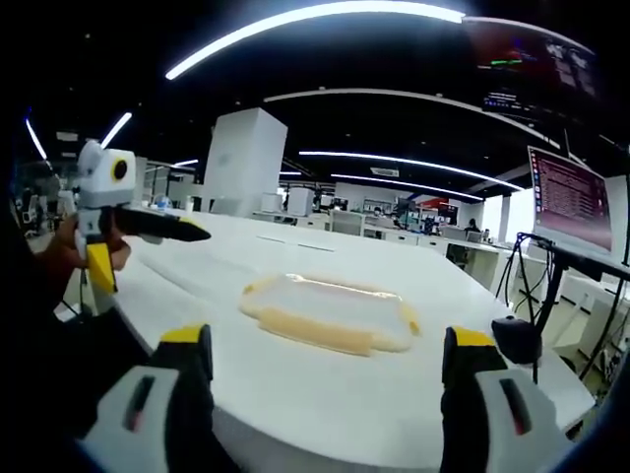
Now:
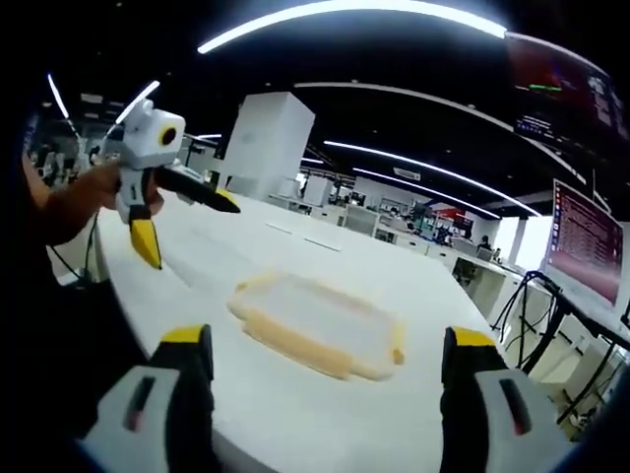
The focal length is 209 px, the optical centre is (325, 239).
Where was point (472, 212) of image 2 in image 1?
[455, 199]
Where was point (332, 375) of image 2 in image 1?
[356, 354]
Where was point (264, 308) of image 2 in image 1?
[275, 306]
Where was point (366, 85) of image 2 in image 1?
[333, 90]
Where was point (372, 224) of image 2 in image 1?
[359, 225]
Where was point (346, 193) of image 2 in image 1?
[328, 201]
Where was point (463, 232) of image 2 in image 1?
[448, 219]
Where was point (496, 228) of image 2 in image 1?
[481, 210]
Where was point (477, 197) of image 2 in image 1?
[458, 183]
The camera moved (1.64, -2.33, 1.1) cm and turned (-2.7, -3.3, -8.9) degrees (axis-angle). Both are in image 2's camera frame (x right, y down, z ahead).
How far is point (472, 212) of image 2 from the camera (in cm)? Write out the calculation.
Match in image 1: (455, 199)
Lens distortion: too large to triangulate
Depth by eye ≈ 467.8 cm
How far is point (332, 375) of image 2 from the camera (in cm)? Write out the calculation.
Match in image 1: (356, 354)
Lens distortion: too large to triangulate
Depth by eye ≈ 16.2 cm
